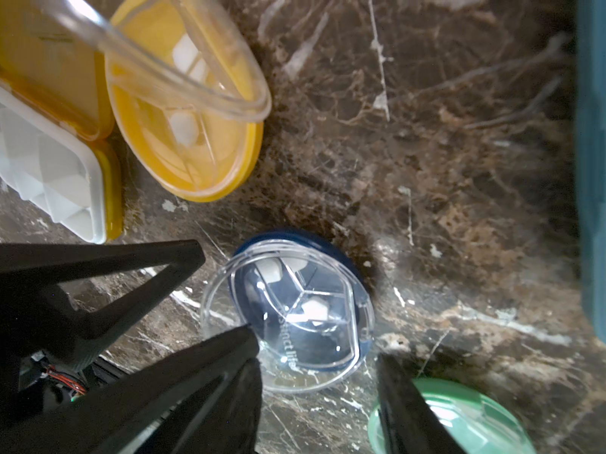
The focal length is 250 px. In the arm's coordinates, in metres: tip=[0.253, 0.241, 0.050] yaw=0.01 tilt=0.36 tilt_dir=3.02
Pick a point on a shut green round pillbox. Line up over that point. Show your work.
Shut green round pillbox: at (468, 417)
Going straight down, the gripper lands at: (343, 315)
Error right in the image ≈ 0.059 m
Error up in the image ≈ -0.030 m
Image right, in the arm's axes = (cos(yaw), sin(yaw)) = (cos(0.01), sin(0.01)) = (1.000, 0.010)
Image up, in the arm's axes = (-sin(yaw), cos(yaw)) = (-0.010, 1.000)
Move = error right · image right + error up · image up = 0.059 · (1.000, 0.010) + (-0.030) · (-0.010, 1.000) = (0.059, -0.029) m
Goal = tip + move = (0.253, 0.241) + (0.059, -0.029) = (0.312, 0.212) m
Length of the move = √(0.059² + (-0.029)²) = 0.066 m
Already lined up (within 0.02 m)? 0.066 ≥ 0.02, so no
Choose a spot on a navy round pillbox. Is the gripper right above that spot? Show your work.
Navy round pillbox: at (302, 303)
Going straight down, the gripper lands at: (343, 315)
Error right in the image ≈ -0.022 m
Error up in the image ≈ -0.003 m
Image right, in the arm's axes = (cos(yaw), sin(yaw)) = (cos(0.01), sin(0.01)) = (1.000, 0.010)
Image up, in the arm's axes = (-sin(yaw), cos(yaw)) = (-0.010, 1.000)
Move = error right · image right + error up · image up = -0.022 · (1.000, 0.010) + (-0.003) · (-0.010, 1.000) = (-0.022, -0.003) m
Goal = tip + move = (0.253, 0.241) + (-0.022, -0.003) = (0.231, 0.238) m
Length of the move = √((-0.022)² + (-0.003)²) = 0.022 m
Lined up (within 0.02 m)? 0.022 ≥ 0.02, so no
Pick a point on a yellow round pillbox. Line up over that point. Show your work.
Yellow round pillbox: at (189, 118)
Going straight down, the gripper lands at: (343, 315)
Error right in the image ≈ -0.075 m
Error up in the image ≈ 0.079 m
Image right, in the arm's axes = (cos(yaw), sin(yaw)) = (cos(0.01), sin(0.01)) = (1.000, 0.010)
Image up, in the arm's axes = (-sin(yaw), cos(yaw)) = (-0.010, 1.000)
Move = error right · image right + error up · image up = -0.075 · (1.000, 0.010) + 0.079 · (-0.010, 1.000) = (-0.076, 0.078) m
Goal = tip + move = (0.253, 0.241) + (-0.076, 0.078) = (0.177, 0.319) m
Length of the move = √((-0.076)² + 0.078²) = 0.109 m
Already lined up (within 0.02 m)? 0.109 ≥ 0.02, so no
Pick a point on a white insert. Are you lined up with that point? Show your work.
White insert: at (47, 156)
Going straight down, the gripper lands at: (343, 315)
Error right in the image ≈ -0.174 m
Error up in the image ≈ 0.059 m
Image right, in the arm's axes = (cos(yaw), sin(yaw)) = (cos(0.01), sin(0.01)) = (1.000, 0.010)
Image up, in the arm's axes = (-sin(yaw), cos(yaw)) = (-0.010, 1.000)
Move = error right · image right + error up · image up = -0.174 · (1.000, 0.010) + 0.059 · (-0.010, 1.000) = (-0.175, 0.057) m
Goal = tip + move = (0.253, 0.241) + (-0.175, 0.057) = (0.078, 0.298) m
Length of the move = √((-0.175)² + 0.057²) = 0.184 m
Lined up (within 0.02 m)? 0.184 ≥ 0.02, so no
